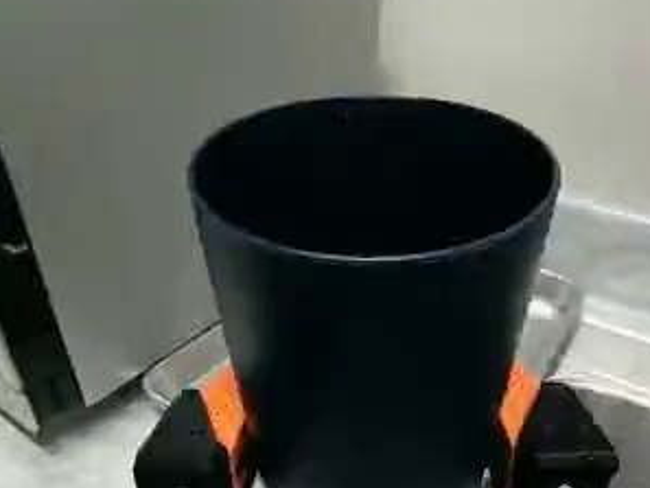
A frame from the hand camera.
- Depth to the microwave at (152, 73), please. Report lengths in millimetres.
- Approximately 309 mm.
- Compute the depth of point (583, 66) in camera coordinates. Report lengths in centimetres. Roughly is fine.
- It's 45 cm away.
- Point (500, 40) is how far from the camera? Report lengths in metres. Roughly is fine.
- 0.48 m from the camera.
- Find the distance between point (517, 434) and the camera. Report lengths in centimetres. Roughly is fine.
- Roughly 13 cm from the viewpoint.
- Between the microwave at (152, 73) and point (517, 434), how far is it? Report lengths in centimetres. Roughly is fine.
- The distance is about 27 cm.
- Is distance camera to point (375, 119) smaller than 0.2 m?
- Yes.
